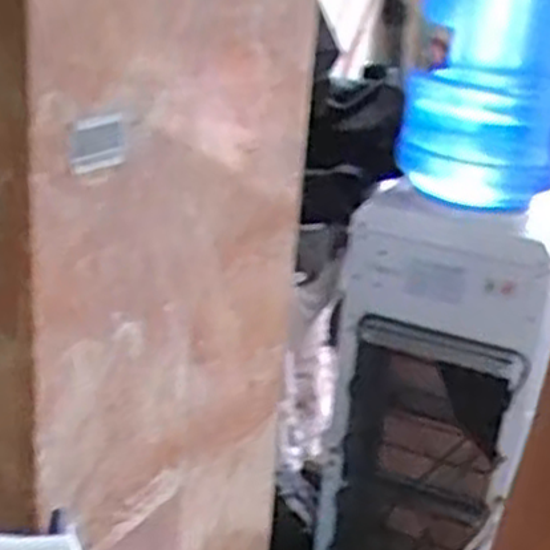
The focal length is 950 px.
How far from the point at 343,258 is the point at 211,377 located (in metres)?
0.571

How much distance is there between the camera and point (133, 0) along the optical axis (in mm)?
742

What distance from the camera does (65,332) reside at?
74.3 cm

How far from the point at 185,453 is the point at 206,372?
0.278ft

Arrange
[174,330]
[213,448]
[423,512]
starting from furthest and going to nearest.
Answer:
[423,512]
[213,448]
[174,330]

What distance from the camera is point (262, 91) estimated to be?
90.1cm

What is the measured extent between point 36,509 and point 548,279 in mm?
836

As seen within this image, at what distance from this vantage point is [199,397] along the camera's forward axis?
950 millimetres

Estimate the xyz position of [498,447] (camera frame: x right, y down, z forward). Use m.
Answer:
(0.353, 0.272, 1.472)

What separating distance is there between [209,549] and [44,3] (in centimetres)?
64.9

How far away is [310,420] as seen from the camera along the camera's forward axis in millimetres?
1966

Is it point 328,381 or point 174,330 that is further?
point 328,381

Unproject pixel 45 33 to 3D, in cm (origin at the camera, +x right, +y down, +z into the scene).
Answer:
(-14.7, -15.6, 62.8)

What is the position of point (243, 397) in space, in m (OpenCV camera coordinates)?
(-0.033, 0.133, 1.034)

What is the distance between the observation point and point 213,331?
0.934m

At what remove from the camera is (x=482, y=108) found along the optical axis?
4.249 ft

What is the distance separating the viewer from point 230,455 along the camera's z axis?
1.051 m

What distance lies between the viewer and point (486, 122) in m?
1.306

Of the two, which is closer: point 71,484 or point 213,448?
point 71,484

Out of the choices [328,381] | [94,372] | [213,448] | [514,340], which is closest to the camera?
[94,372]

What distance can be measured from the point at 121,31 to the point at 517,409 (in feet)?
2.924

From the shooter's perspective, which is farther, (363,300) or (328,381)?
(328,381)

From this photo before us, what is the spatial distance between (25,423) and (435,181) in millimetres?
859
